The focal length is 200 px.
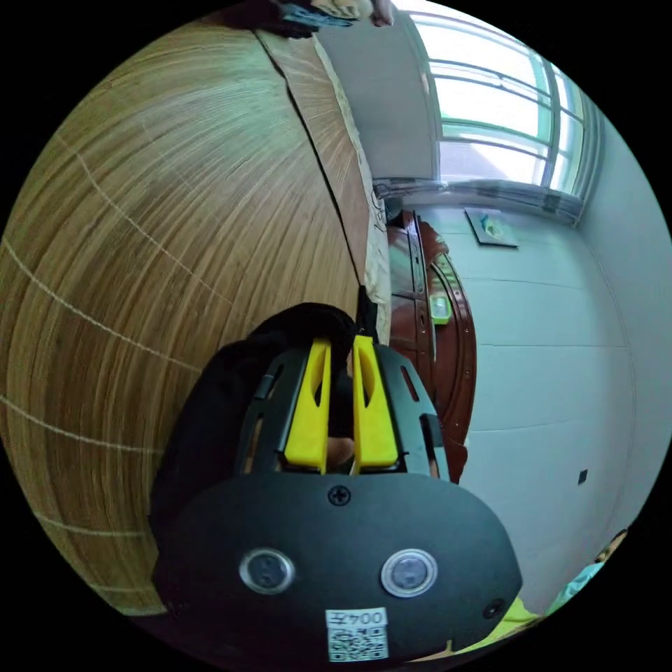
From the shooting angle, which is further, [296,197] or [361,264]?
[361,264]

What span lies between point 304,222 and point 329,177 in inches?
10.85

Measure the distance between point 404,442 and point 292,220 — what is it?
381 millimetres

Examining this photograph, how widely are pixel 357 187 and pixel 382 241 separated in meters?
0.594

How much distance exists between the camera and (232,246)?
0.643 ft

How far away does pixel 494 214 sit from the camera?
1590mm

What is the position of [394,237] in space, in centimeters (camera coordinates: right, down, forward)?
(48.9, -93.3, 156.5)

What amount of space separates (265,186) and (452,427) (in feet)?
4.590

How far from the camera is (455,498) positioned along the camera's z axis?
0.042 meters

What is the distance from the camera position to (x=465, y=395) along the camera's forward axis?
1.112m

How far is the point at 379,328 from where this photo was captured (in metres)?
1.079

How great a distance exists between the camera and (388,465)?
0.201ft

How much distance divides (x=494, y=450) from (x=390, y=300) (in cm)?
124.5

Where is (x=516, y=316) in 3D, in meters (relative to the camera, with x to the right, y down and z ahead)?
(1.432, -0.220, 1.203)

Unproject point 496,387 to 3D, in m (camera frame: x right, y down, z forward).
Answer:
(1.097, 0.307, 1.096)

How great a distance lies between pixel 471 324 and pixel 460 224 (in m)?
1.297

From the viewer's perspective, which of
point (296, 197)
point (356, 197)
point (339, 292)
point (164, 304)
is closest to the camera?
point (164, 304)

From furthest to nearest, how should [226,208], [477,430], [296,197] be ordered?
[477,430] > [296,197] > [226,208]

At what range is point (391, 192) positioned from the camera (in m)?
1.781

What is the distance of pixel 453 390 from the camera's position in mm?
1143

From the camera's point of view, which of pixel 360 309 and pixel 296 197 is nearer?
pixel 296 197

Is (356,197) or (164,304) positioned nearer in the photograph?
(164,304)

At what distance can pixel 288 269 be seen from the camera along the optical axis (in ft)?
1.037
